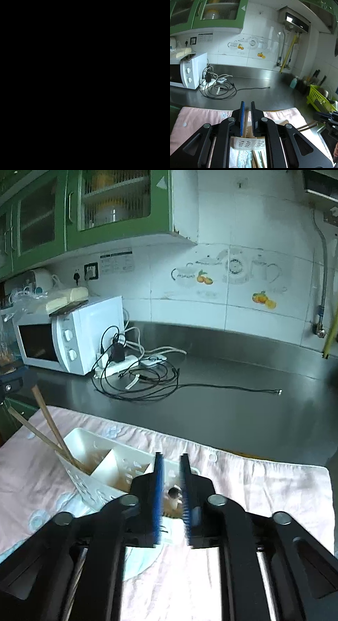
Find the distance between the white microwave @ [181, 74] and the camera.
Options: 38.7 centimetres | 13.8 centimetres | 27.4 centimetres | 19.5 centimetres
38.7 centimetres

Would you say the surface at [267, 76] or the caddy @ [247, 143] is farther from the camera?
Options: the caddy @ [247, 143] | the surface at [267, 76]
the surface at [267, 76]

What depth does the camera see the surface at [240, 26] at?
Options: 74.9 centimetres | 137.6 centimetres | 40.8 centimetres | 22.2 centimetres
40.8 centimetres

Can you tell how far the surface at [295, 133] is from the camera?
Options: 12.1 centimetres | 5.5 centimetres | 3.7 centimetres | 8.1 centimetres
5.5 centimetres

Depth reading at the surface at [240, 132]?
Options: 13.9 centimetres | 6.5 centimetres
6.5 centimetres

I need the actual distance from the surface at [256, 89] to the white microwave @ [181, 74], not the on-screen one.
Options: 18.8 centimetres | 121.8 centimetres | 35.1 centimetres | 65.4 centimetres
65.4 centimetres

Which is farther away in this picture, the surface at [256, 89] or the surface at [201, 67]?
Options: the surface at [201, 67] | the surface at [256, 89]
the surface at [256, 89]

